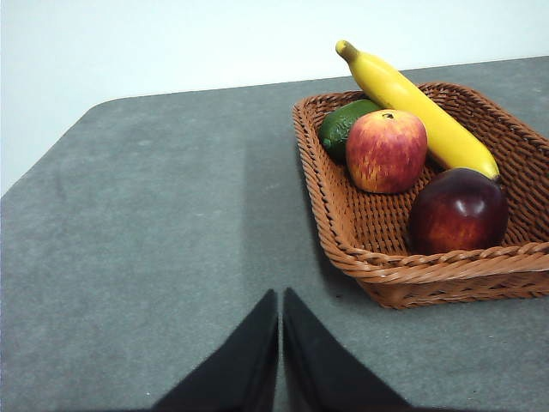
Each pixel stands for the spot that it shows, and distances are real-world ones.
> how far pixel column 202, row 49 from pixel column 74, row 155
28.0 centimeters
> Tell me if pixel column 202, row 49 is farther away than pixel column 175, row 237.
yes
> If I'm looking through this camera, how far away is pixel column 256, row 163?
44.7 centimeters
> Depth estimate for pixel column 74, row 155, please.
50.0 centimeters
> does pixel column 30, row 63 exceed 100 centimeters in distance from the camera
no
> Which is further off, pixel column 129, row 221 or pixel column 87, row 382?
pixel column 129, row 221
